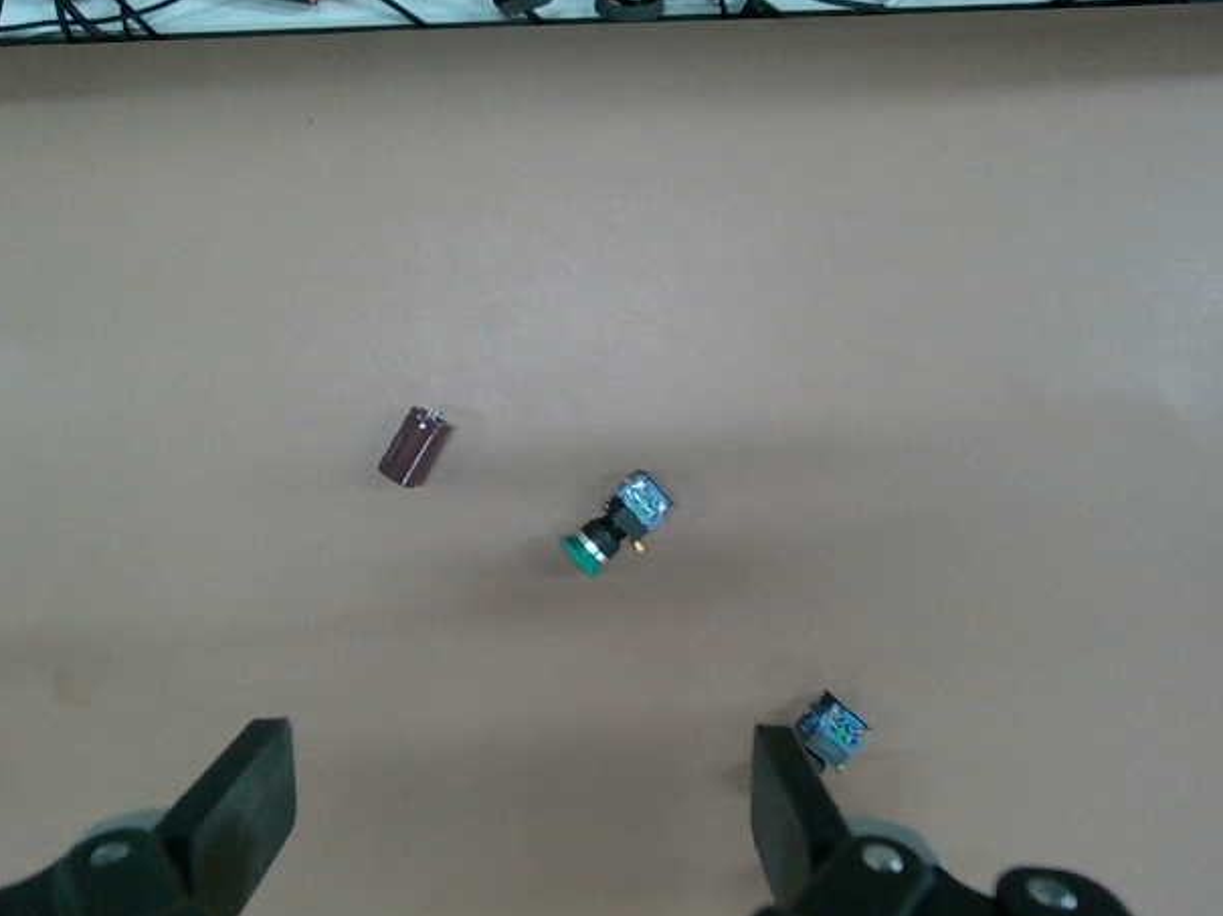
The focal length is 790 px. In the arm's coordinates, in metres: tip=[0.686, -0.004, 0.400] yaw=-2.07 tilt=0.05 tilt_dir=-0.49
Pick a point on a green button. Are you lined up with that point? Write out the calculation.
Green button: pixel (611, 530)
Spot straight below the gripper: (561, 501)
Gap right in the picture ≈ 0.035 m
Gap up in the picture ≈ -0.018 m
Picture right, in the arm's axes = (cos(yaw), sin(yaw)) = (cos(-2.07), sin(-2.07)) = (-0.479, -0.878)
Picture up, in the arm's axes = (-sin(yaw), cos(yaw)) = (0.878, -0.479)
Move = gap right · picture right + gap up · picture up = 0.035 · (-0.479, -0.878) + (-0.018) · (0.878, -0.479) = (-0.033, -0.022) m
Goal = tip + move = (0.686, -0.004) + (-0.033, -0.022) = (0.653, -0.026) m
Distance to move = √((-0.033)² + (-0.022)²) = 0.040 m
Lined up (within 0.02 m)? 0.040 ≥ 0.02, so no
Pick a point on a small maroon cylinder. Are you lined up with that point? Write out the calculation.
Small maroon cylinder: pixel (415, 447)
Spot straight below the gripper: (561, 501)
Gap right in the picture ≈ -0.099 m
Gap up in the picture ≈ 0.040 m
Picture right, in the arm's axes = (cos(yaw), sin(yaw)) = (cos(-2.07), sin(-2.07)) = (-0.479, -0.878)
Picture up, in the arm's axes = (-sin(yaw), cos(yaw)) = (0.878, -0.479)
Move = gap right · picture right + gap up · picture up = -0.099 · (-0.479, -0.878) + 0.040 · (0.878, -0.479) = (0.083, 0.068) m
Goal = tip + move = (0.686, -0.004) + (0.083, 0.068) = (0.769, 0.064) m
Distance to move = √(0.083² + 0.068²) = 0.107 m
Lined up (within 0.02 m)? 0.107 ≥ 0.02, so no
